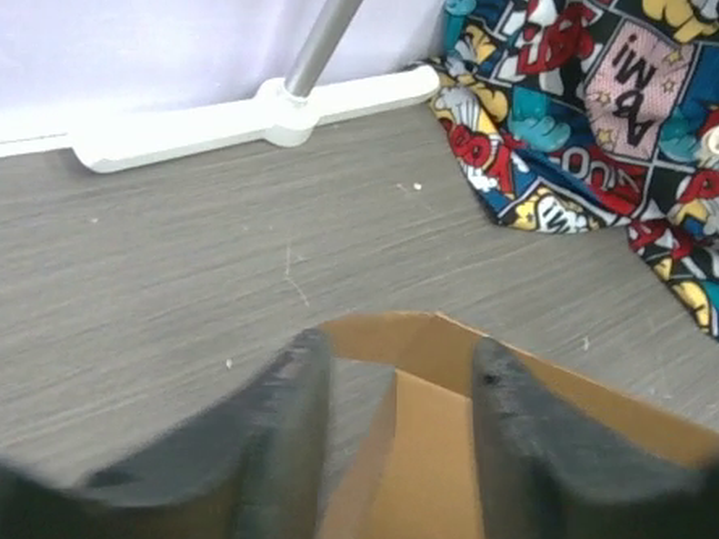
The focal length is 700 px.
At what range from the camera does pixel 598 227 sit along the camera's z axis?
706mm

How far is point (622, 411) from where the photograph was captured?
32.5 cm

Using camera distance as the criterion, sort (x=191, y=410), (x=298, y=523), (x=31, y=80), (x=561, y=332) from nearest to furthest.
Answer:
(x=298, y=523) < (x=191, y=410) < (x=31, y=80) < (x=561, y=332)

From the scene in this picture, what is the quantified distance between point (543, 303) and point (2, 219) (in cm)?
43.5

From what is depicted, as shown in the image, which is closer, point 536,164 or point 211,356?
point 211,356

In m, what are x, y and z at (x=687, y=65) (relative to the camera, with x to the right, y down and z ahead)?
(0.295, -0.183, 0.605)

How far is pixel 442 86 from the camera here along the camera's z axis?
71.6 centimetres

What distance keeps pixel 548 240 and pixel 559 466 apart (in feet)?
2.051

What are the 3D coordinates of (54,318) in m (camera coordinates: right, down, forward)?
(-0.196, 0.031, 0.466)

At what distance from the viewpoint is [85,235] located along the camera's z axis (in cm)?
50.8

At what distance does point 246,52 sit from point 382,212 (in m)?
0.178

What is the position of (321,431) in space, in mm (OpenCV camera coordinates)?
(-6, 28, 123)

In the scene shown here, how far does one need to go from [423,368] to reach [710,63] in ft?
1.420

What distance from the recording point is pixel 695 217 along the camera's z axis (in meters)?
0.682

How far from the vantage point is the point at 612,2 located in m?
0.600

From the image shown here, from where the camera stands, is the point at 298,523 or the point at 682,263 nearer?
the point at 298,523

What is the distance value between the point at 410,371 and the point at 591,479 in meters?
0.286

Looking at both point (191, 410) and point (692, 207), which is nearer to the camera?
point (191, 410)

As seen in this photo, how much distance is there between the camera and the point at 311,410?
0.108 m

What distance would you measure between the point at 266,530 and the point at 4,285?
449 millimetres

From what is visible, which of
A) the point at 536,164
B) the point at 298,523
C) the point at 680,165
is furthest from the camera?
the point at 536,164

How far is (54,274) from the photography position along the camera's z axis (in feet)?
1.586

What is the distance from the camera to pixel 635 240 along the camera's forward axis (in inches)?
28.12
